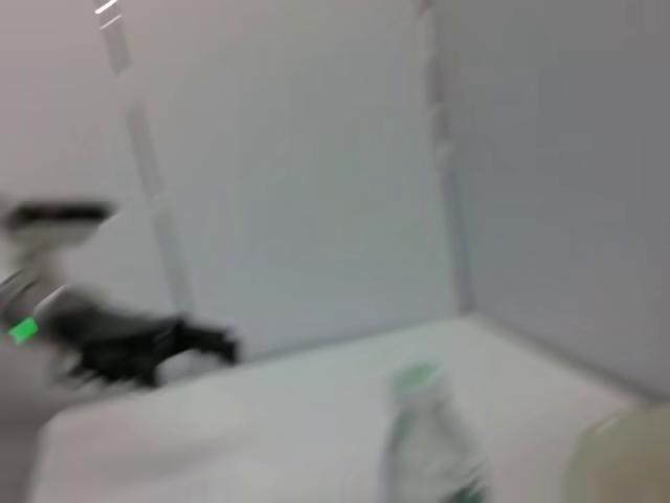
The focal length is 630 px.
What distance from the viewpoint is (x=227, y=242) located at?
33.44 inches

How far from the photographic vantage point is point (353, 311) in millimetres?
920

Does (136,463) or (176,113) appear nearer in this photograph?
(136,463)

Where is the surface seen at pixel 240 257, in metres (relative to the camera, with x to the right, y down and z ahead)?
(-0.138, 0.006, 0.858)

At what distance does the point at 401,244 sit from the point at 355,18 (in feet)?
1.03

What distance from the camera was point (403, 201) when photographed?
908mm

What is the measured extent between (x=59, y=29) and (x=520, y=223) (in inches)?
23.15

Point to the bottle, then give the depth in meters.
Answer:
(429,441), 0.359 meters

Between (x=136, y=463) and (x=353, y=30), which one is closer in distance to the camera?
(x=136, y=463)

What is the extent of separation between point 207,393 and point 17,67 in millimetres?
449

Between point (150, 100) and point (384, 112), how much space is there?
0.31 metres

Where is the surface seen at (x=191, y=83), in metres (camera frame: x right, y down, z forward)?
(-0.188, -0.212, 0.796)

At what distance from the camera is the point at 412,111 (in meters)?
0.89

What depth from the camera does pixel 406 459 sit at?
0.36m

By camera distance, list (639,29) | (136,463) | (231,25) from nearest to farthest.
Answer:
(639,29) < (136,463) < (231,25)

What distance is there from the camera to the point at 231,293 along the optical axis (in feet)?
2.84

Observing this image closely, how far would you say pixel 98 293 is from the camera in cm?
81.6

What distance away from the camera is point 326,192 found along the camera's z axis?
0.87 metres
